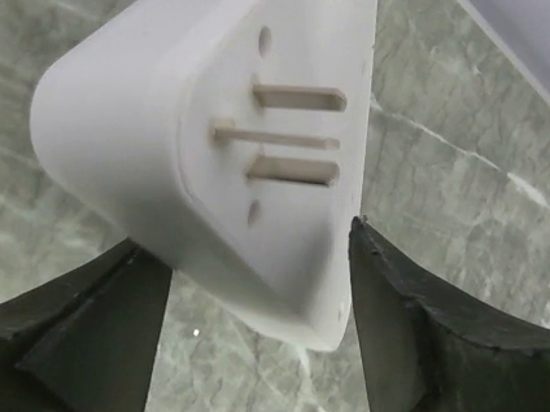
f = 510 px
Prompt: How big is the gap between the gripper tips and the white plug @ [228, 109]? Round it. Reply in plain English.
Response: Estimated at 2in.

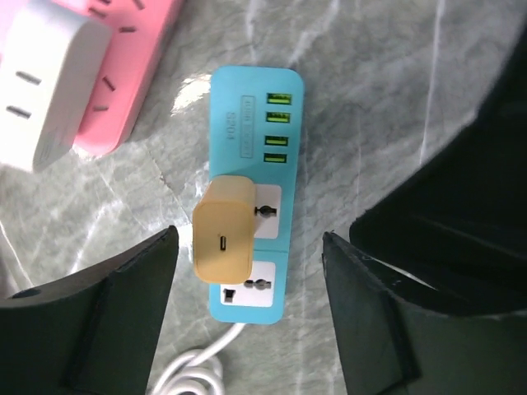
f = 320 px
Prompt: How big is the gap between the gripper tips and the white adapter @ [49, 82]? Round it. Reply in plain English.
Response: Estimated at 4in.

